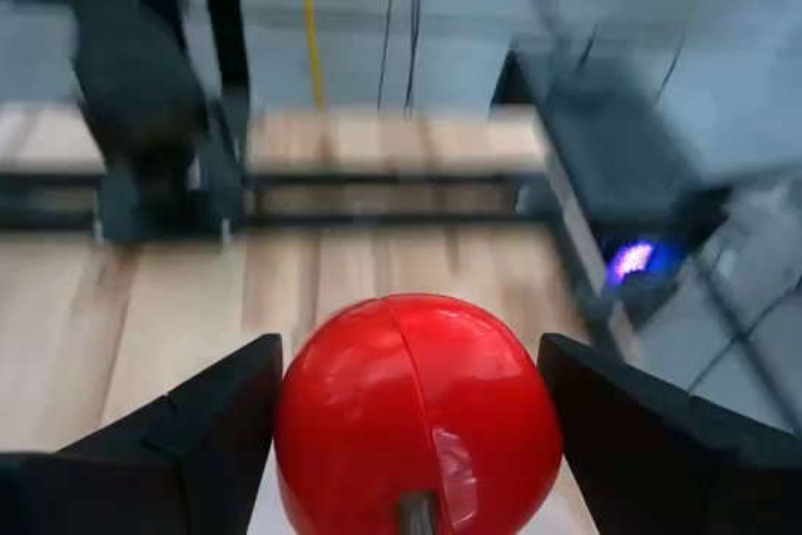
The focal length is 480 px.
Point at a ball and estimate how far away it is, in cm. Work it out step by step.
Position in the image: (416, 412)
Edge pixels: (276, 414), (556, 414)
Size in pixels = 556 - 276 = 280 px
Actual size ~ 5.2 cm
Distance = focal length * actual size / size in pixels = 480 * 5.2 / 280 = 8.9 cm
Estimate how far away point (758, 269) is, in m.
1.586
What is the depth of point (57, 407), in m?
0.344
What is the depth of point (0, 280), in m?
0.402
